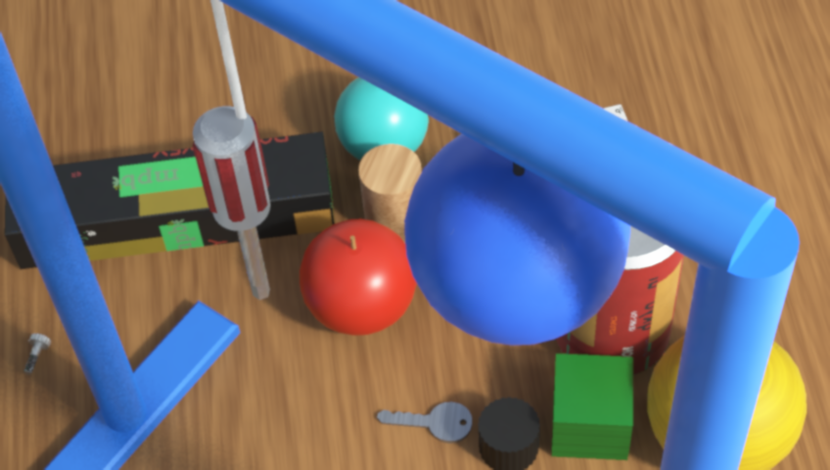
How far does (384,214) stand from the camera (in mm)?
946

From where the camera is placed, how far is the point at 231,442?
904mm

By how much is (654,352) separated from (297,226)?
8.87 inches

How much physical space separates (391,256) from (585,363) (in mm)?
122

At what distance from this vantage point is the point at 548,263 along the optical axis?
45.2 cm

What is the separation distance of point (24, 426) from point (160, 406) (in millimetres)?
79

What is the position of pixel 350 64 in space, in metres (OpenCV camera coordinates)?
(-0.018, -0.047, 0.445)

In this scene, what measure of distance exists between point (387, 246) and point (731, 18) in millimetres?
307

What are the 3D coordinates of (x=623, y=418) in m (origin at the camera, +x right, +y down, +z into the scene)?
(0.110, 0.096, 0.855)

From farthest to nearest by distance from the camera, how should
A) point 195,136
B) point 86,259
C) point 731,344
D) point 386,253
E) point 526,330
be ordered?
1. point 386,253
2. point 86,259
3. point 195,136
4. point 526,330
5. point 731,344

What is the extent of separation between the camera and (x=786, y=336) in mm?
925

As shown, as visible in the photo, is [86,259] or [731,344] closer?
[731,344]

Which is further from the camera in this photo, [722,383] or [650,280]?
[650,280]

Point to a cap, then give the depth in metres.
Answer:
(509, 434), 0.869 metres

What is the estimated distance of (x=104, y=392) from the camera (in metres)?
0.86

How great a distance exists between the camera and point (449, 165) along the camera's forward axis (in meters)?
0.47

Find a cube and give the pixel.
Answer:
(592, 406)

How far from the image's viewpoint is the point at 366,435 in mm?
902

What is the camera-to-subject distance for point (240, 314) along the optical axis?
37.37 inches
